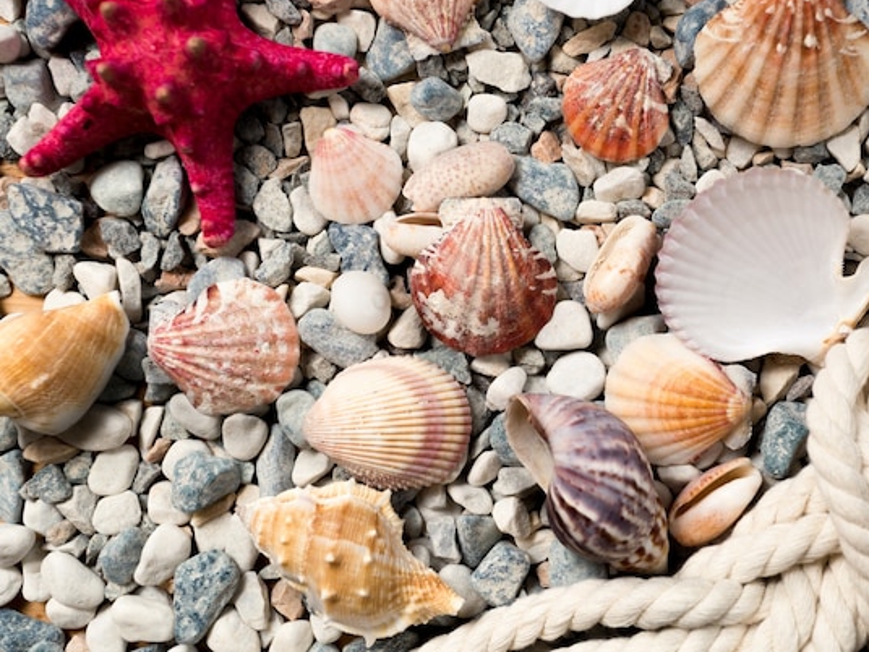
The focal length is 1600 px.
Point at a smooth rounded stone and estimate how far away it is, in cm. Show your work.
Pixel: (201, 592)
Opposite edges: (179, 641), (221, 552)
Span in pixels = √((221 - 179)² + (641 - 552)²) = 98 px
Physical span ≈ 2.2 cm
Distance from the camera = focal length × physical span / span in pixels = 1600 × 2.2 / 98 = 35.9 cm
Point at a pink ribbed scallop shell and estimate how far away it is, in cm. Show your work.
Pixel: (229, 347)
Opposite edges: (158, 364), (297, 333)
Span in pixels = √((297 - 158)² + (364 - 333)²) = 142 px
Physical span ≈ 3.2 cm
Distance from the camera = focal length × physical span / span in pixels = 1600 × 3.2 / 142 = 36.1 cm
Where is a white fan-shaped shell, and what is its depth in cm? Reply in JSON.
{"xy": [764, 270], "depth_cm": 36.2}
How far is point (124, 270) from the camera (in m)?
0.37
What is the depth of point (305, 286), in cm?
37.1
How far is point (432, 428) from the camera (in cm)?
35.8
